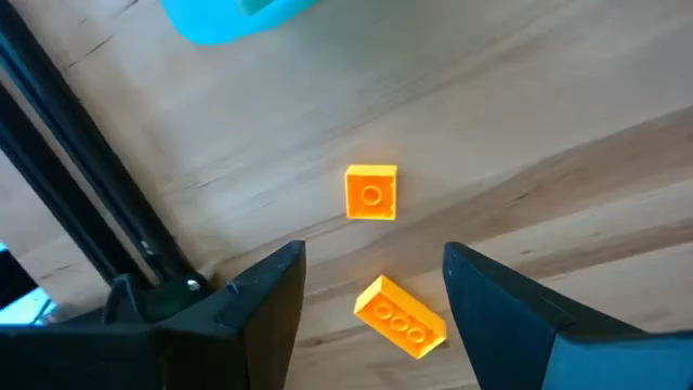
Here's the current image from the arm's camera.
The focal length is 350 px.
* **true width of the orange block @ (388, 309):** 37 millimeters.
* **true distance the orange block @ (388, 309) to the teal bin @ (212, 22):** 217 millimeters.
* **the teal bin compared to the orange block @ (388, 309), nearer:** The teal bin.
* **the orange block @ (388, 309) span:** 68 millimeters.
